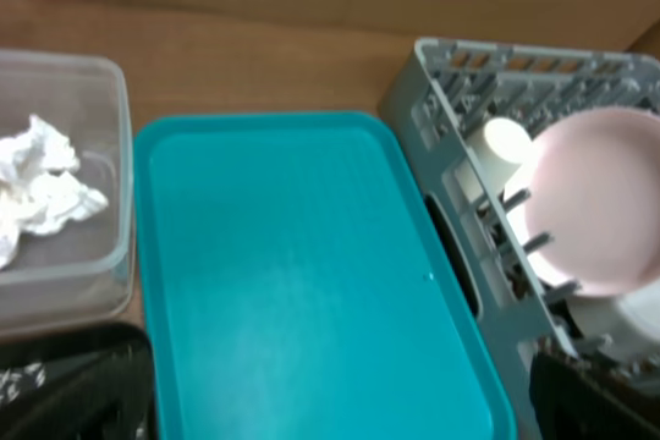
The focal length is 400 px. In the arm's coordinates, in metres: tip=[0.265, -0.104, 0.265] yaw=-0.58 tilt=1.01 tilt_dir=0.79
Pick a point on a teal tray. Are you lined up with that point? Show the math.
Teal tray: at (319, 344)
Spot straight below the gripper: (237, 421)
Error right in the image ≈ 0.065 m
Error up in the image ≈ 0.067 m
Image right, in the arm's axes = (cos(yaw), sin(yaw)) = (cos(-0.58), sin(-0.58)) = (0.836, -0.548)
Image up, in the arm's axes = (-sin(yaw), cos(yaw)) = (0.548, 0.836)
Move = error right · image right + error up · image up = 0.065 · (0.836, -0.548) + 0.067 · (0.548, 0.836) = (0.091, 0.020) m
Goal = tip + move = (0.265, -0.104) + (0.091, 0.020) = (0.356, -0.084) m
Distance to move = √(0.091² + 0.020²) = 0.093 m
Lined up (within 0.02 m)? 0.093 ≥ 0.02, so no
